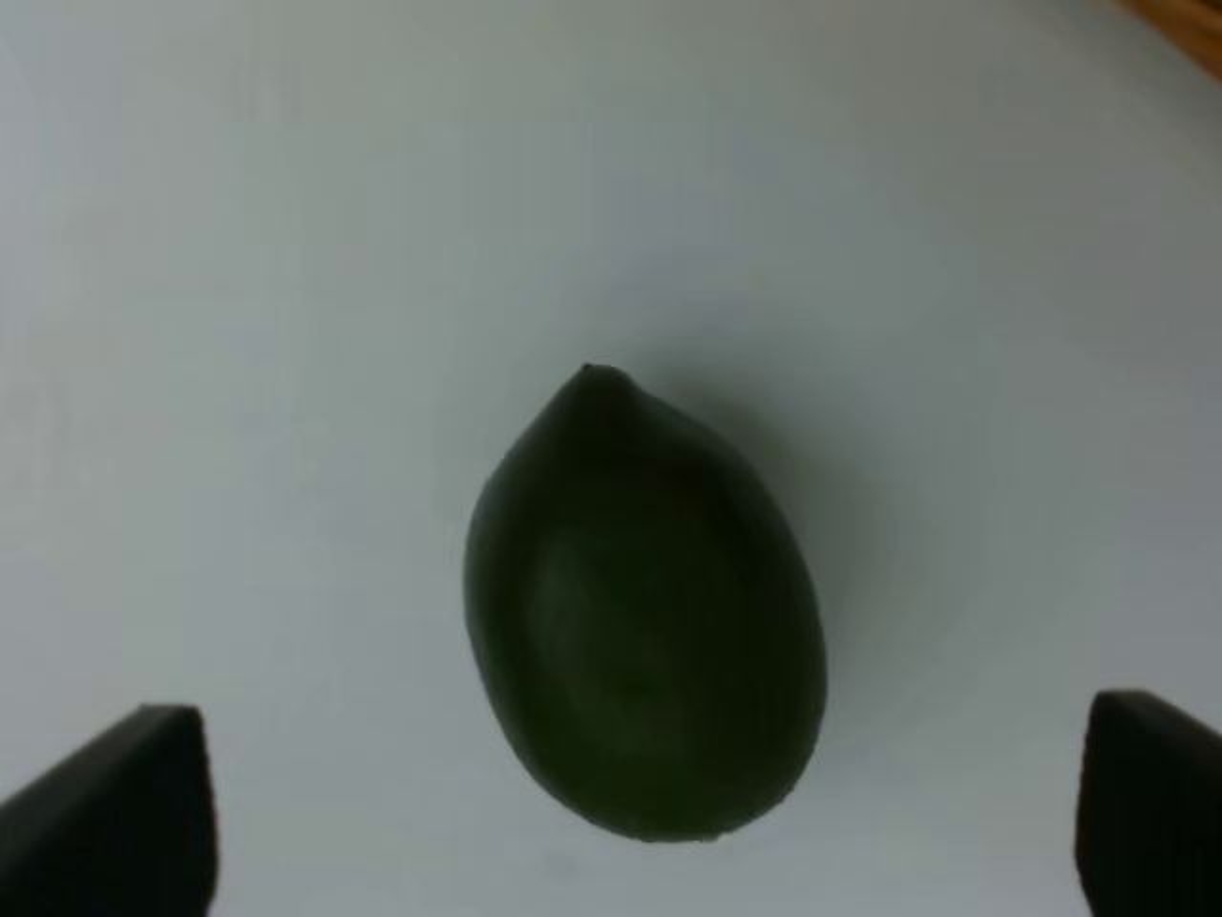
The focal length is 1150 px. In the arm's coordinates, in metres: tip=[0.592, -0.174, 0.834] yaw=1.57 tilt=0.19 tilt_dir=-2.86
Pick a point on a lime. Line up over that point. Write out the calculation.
Lime: at (644, 612)
Where the gripper would land: (657, 595)
Error right in the image: about -0.001 m
Error up in the image: about -0.002 m
Image right, in the arm's axes = (cos(yaw), sin(yaw)) = (cos(1.57), sin(1.57)) = (0.001, 1.000)
Image up, in the arm's axes = (-sin(yaw), cos(yaw)) = (-1.000, 0.001)
Move = error right * image right + error up * image up = -0.001 * (0.001, 1.000) + (-0.002) * (-1.000, 0.001) = (0.002, -0.001) m
Target = tip + move = (0.592, -0.174) + (0.002, -0.001) = (0.594, -0.175) m
Distance to move = sqrt(0.002^2 + (-0.001)^2) = 0.002 m
Already lined up (within 0.02 m)? 0.002 < 0.02, so yes
